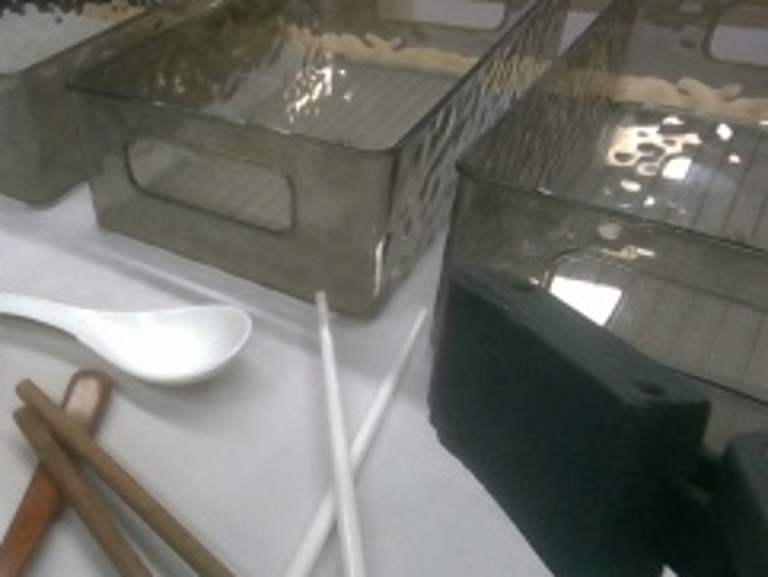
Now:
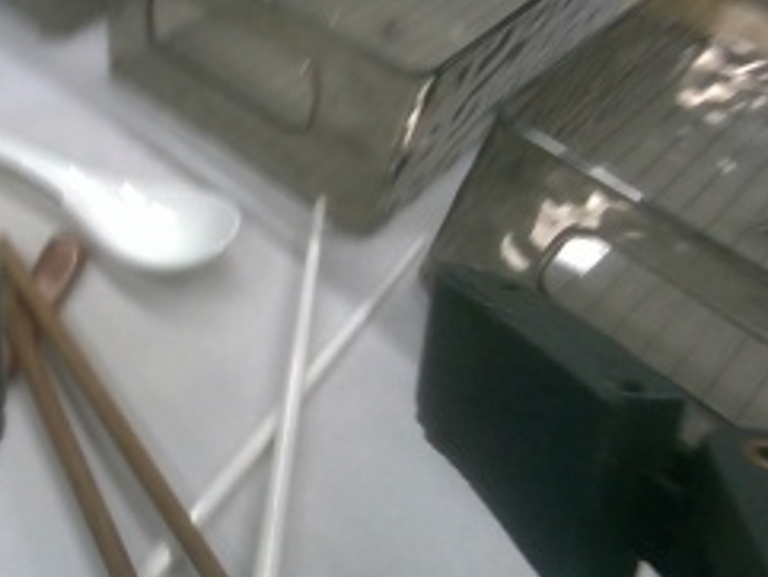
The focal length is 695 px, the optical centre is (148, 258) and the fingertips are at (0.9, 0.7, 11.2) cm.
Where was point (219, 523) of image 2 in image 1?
out of view
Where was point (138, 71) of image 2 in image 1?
[124, 219]
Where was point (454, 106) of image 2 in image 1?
[418, 186]
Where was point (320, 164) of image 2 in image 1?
[311, 262]
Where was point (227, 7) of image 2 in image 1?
[197, 146]
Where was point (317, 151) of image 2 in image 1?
[306, 250]
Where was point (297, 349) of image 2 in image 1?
[336, 431]
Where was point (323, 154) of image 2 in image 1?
[312, 252]
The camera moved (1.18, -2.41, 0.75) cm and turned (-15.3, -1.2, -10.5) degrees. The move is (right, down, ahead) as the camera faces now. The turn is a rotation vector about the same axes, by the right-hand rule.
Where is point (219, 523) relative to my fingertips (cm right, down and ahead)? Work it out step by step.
Match in image 1: out of view, so can't triangulate
Estimated depth ≈ 19.5 cm
Right of the camera = (x - centre x) * depth / focal length = (219 - 148) * 19.5 / 695 = 2.0 cm
Down from the camera = (y - centre y) * depth / focal length = (523 - 258) * 19.5 / 695 = 7.4 cm
Offset = (right, down, depth) - fingertips = (2.0, 7.4, 19.5) - (0.9, 0.7, 11.2) = (1.1, 6.7, 8.3) cm
Between the fingers? no
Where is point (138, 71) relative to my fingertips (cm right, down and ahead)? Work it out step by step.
Match in image 1: (124, 219)
Lens distortion: small
Without the rotation = (124, 219) rotated by (15.3, 1.2, 10.5) degrees = (163, 24)
Shift in y = 24 - 71 = -47 px
Pixels from centre = 24 - 258 = -234 px
Depth = (focal length * move down - pixels from centre * move ahead) / shift = (695 * (-2.41) - (-234) * 0.75) / (-47) = (-1674.95 - (-175.5)) / (-47) = -1499.45 / (-47) = 31.9 cm
Right of the camera = (x - centre x) * depth / focal length = (138 - 148) * 31.9 / 695 = -0.5 cm
Down from the camera = (y - centre y) * depth / focal length = (71 - 258) * 31.9 / 695 = -8.6 cm
Offset = (right, down, depth) - fingertips = (-0.5, -8.6, 31.9) - (0.9, 0.7, 11.2) = (-1.4, -9.3, 20.7) cm
Between the fingers? no
